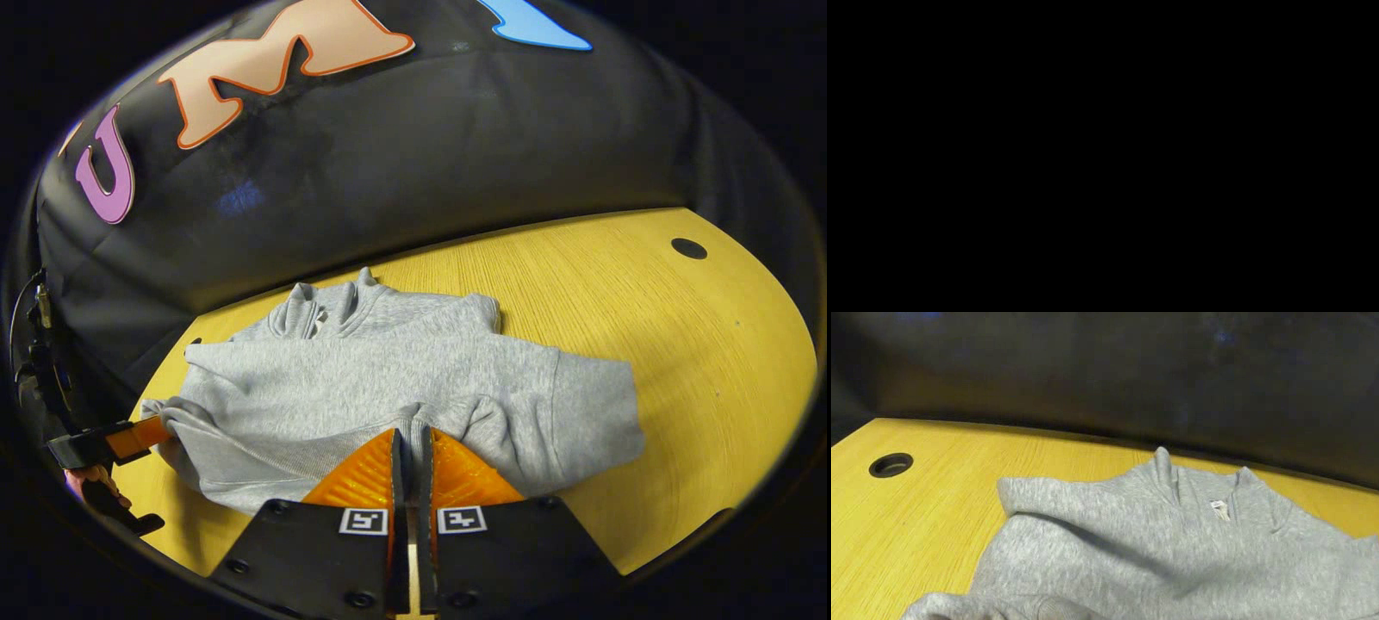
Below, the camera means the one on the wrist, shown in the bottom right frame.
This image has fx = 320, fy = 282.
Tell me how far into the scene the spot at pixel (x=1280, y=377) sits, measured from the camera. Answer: 32.9 centimeters
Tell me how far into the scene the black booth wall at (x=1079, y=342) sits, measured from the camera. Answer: 31.5 centimeters
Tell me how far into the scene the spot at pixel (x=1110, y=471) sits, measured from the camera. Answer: 33.5 centimeters
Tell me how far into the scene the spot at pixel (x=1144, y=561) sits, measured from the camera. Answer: 18.9 centimeters
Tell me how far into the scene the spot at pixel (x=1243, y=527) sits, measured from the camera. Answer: 23.2 centimeters
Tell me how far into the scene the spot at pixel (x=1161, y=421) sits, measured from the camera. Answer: 37.0 centimeters
